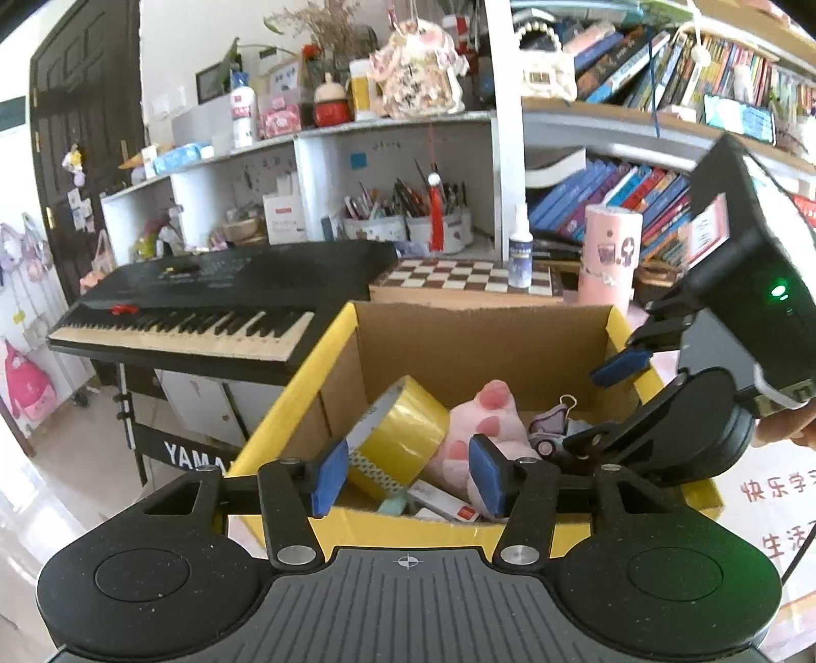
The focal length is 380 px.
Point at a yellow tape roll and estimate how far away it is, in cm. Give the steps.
Position in the image: (401, 431)
Opposite edges: (358, 486), (431, 395)
Span in the image = √((431 - 358)² + (486 - 395)²) = 117 px
Real span ≈ 8.3 cm
Distance = focal length · real span / span in the image = 380 · 8.3 / 117 = 27.0 cm
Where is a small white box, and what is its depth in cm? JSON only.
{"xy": [284, 210], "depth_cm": 78.9}
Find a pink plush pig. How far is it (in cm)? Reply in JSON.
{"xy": [491, 413], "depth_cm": 25.9}
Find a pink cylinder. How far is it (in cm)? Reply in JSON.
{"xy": [610, 256], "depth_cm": 46.8}
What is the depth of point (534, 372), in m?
0.33
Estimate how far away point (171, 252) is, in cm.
96.2
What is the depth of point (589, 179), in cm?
59.4
